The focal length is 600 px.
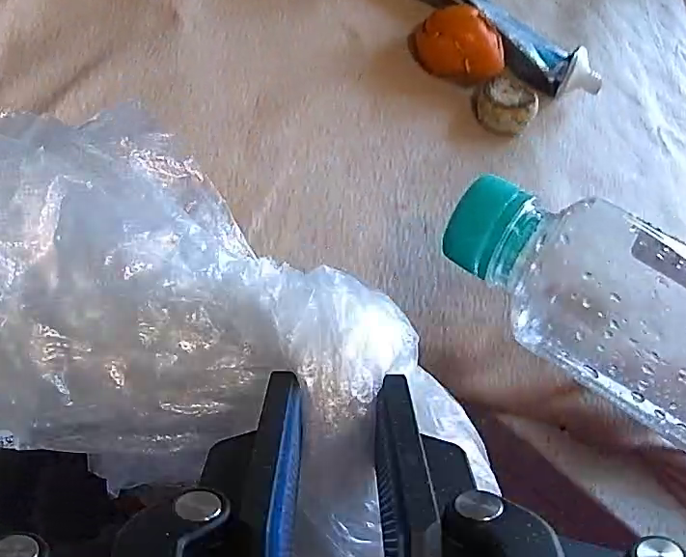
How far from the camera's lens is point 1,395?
4.64 inches

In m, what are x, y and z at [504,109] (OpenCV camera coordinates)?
(0.080, -0.083, 0.280)

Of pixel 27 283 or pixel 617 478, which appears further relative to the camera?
pixel 617 478

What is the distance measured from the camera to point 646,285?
15.5cm

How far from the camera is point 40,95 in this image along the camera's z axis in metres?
0.193

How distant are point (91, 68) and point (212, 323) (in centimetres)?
14.3

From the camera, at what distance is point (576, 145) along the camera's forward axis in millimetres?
310

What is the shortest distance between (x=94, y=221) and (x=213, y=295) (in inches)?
1.24

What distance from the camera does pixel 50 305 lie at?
119 mm

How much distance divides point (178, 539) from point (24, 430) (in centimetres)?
7.2

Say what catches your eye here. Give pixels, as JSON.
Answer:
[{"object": "clear plastic bag", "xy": [101, 289]}]

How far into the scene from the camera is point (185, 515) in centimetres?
7.5

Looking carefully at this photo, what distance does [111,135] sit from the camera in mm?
139

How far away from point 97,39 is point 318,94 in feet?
0.325

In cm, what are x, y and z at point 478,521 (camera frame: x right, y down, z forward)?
(1.8, 3.3, 7.6)

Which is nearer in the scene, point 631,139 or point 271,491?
point 271,491

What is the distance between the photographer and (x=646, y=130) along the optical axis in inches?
13.84

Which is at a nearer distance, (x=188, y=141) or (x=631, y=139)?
(x=188, y=141)
